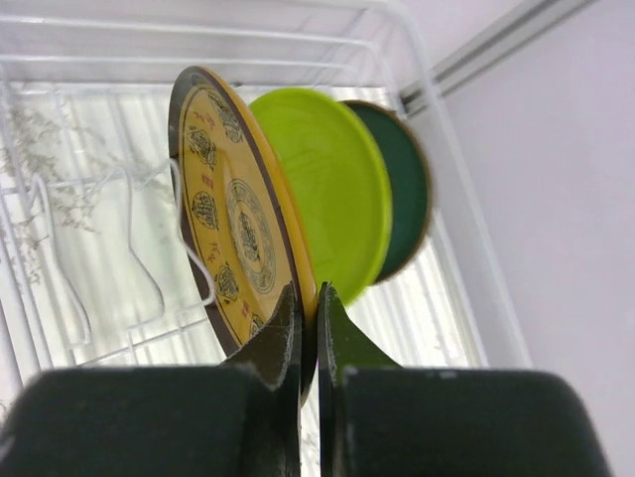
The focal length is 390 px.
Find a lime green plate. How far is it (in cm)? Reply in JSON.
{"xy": [327, 151], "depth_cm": 23.3}
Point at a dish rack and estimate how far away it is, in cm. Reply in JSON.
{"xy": [97, 288], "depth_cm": 25.7}
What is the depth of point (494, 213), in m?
0.45
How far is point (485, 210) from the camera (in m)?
0.45
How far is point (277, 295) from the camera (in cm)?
16.4
